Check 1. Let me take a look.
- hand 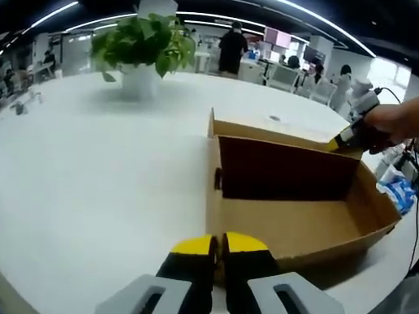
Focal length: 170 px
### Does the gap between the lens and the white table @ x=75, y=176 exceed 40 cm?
no

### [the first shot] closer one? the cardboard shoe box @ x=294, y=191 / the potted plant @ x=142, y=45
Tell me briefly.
The cardboard shoe box is nearer.

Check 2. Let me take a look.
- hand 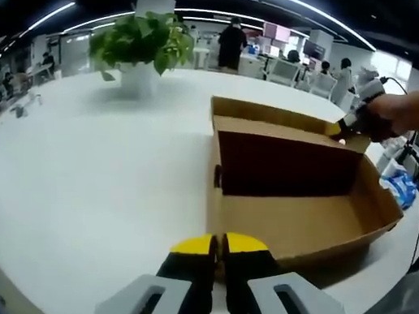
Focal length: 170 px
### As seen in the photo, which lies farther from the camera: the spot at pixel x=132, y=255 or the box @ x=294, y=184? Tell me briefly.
the box @ x=294, y=184

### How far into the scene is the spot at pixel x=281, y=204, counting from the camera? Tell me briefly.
About 22.8 cm.

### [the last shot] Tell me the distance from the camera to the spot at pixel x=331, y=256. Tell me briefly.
About 11.2 cm.

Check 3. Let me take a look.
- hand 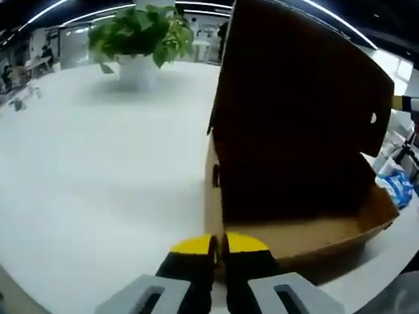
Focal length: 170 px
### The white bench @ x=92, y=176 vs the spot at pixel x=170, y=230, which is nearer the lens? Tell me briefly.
Pretty sure it's the spot at pixel x=170, y=230.

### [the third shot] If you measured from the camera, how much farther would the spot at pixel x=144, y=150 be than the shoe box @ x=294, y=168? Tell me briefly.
It's 6.7 cm farther away.

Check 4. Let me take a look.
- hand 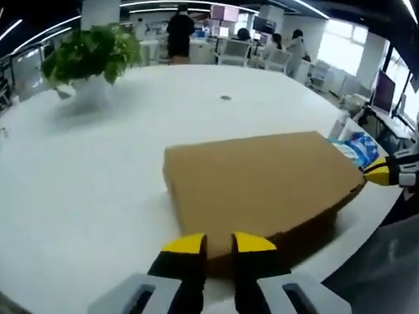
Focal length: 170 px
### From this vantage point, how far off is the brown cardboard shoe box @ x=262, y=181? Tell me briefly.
It's about 18.4 cm away.

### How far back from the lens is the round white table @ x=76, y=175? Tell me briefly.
Around 27.4 cm.

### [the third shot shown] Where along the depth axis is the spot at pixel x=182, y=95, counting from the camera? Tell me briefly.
It's about 50.6 cm away.

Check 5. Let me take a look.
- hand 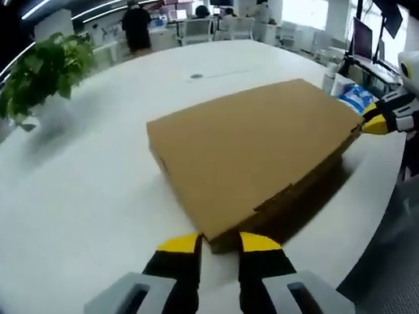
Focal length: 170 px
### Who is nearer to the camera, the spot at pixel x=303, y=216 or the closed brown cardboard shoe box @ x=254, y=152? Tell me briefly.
Looks like the closed brown cardboard shoe box @ x=254, y=152.

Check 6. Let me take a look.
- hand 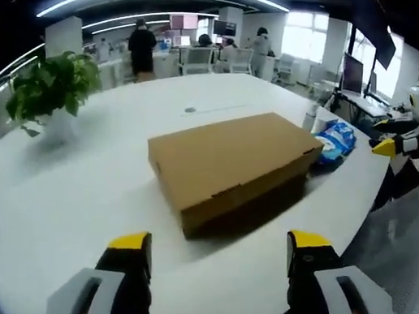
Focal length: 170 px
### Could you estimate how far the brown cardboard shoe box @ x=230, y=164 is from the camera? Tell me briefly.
Depth: 23.4 cm.

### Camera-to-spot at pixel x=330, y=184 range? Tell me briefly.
Roughly 32.4 cm.

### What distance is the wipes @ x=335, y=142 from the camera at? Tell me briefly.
The wipes @ x=335, y=142 sit about 40.1 cm away.

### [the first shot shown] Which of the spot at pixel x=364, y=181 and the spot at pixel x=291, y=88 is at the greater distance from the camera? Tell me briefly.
Looks like the spot at pixel x=291, y=88.

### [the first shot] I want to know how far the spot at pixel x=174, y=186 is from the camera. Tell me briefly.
Somewhere near 25.5 cm.

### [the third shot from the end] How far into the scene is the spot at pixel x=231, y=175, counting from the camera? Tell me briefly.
I'd estimate 18.7 cm.

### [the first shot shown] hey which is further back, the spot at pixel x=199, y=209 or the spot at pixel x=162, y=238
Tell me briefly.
Looks like the spot at pixel x=199, y=209.

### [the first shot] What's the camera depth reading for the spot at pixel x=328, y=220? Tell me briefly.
Roughly 21.5 cm from the viewpoint.

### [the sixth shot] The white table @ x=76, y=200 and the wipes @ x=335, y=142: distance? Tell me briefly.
Approximately 67.3 cm.

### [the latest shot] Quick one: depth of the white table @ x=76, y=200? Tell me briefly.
26.5 cm.

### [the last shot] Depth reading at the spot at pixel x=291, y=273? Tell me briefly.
Close to 7.3 cm.

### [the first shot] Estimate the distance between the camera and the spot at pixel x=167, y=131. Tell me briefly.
It's 38.3 cm away.

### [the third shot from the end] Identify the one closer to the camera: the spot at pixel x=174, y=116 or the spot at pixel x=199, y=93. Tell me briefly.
Should be the spot at pixel x=174, y=116.

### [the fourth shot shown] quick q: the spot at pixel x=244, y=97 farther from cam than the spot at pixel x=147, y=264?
yes

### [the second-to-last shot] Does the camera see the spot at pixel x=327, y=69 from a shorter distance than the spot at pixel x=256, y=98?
no

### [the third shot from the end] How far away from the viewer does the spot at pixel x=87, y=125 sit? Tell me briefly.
Approximately 40.5 cm.

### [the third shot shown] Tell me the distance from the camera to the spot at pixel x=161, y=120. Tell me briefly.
Depth: 37.9 cm.

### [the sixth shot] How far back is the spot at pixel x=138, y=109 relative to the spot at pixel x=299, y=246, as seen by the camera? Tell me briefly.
By about 52.3 cm.

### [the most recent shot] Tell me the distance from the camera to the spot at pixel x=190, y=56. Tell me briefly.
It's roughly 235.3 cm from the lens.

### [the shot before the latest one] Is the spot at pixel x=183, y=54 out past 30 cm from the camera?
yes

